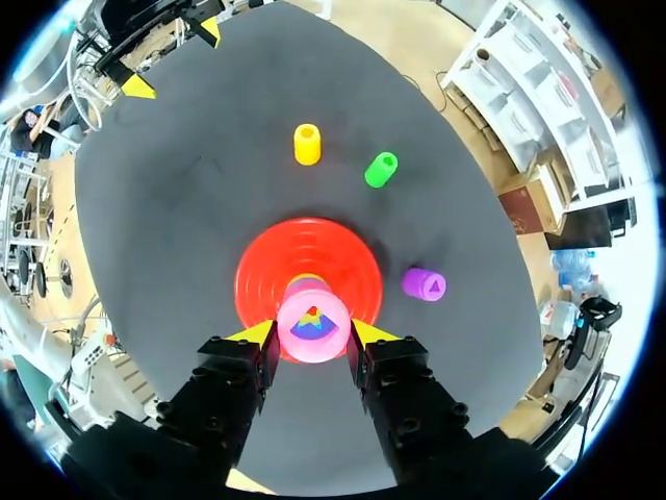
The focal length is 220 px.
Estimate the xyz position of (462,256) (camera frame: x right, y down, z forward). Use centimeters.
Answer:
(19.6, 1.8, 26.0)

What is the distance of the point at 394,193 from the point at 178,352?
382 mm

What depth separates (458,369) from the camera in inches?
9.95

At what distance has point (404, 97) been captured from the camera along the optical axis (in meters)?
0.268

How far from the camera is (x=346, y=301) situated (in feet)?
0.785

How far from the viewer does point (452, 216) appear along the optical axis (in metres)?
0.262

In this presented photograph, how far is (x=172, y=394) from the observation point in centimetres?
24.6

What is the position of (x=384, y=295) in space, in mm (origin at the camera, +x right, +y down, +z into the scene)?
(78, 64, 258)

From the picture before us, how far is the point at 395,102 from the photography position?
26.7 cm

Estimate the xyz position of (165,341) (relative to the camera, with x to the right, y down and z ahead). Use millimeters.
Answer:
(-236, 149, 250)

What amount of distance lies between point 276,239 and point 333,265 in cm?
6.8

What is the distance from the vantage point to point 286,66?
0.268m

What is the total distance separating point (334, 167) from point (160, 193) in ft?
0.835

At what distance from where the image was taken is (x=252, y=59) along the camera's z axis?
268mm

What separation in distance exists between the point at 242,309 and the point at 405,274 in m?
0.200

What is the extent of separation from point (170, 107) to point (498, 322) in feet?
2.186

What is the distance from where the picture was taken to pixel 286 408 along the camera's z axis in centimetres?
24.9

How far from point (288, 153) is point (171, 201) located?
180mm
